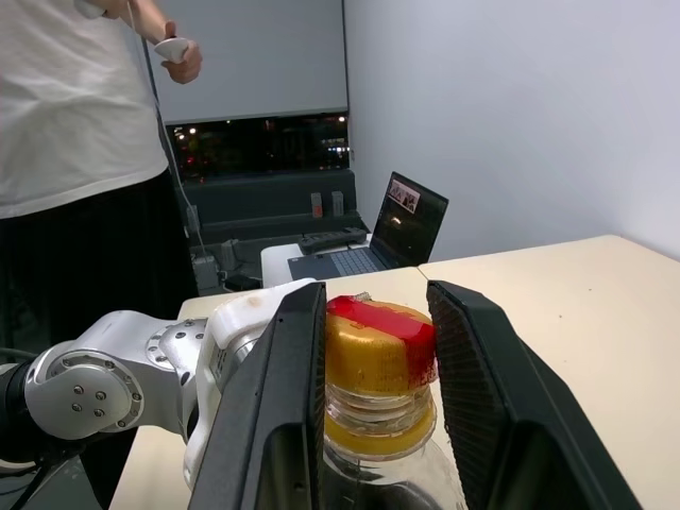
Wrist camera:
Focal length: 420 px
Input: hey which is further back, the surface at [379, 264] or the surface at [322, 290]
Output: The surface at [379, 264] is further.
Input: What is the distance between the camera and the surface at [126, 81]?
Output: 79.2 cm or so.
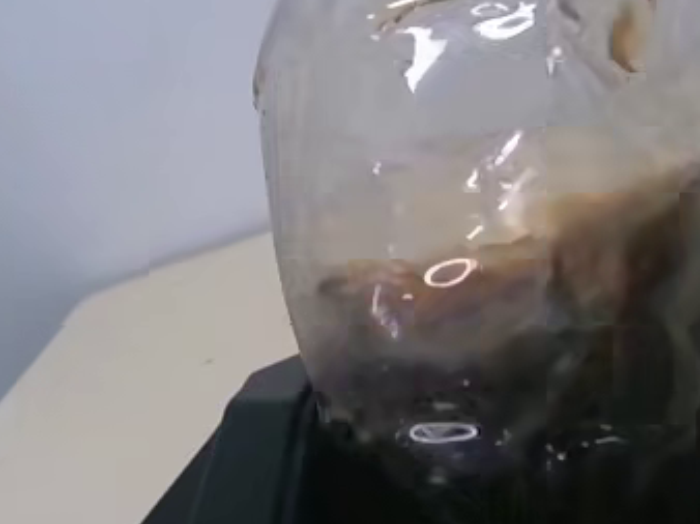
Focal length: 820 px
Input: What is the distance between the camera and the surface at [537, 510]?
Output: 6.4 cm or so.
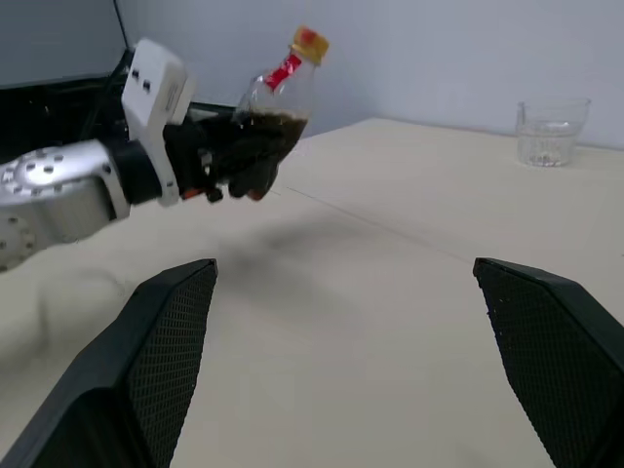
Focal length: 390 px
Input: What is the distance between the camera and the surface at [390, 412]?
Output: 22.1 cm or so.
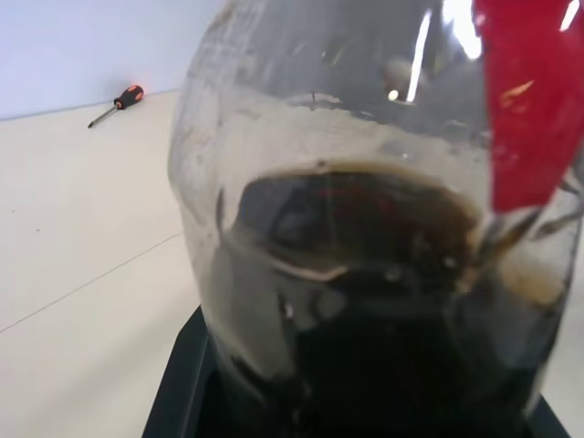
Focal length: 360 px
Input: What is the distance between the camera and the surface at [89, 111]?
Output: 56.9 cm or so.
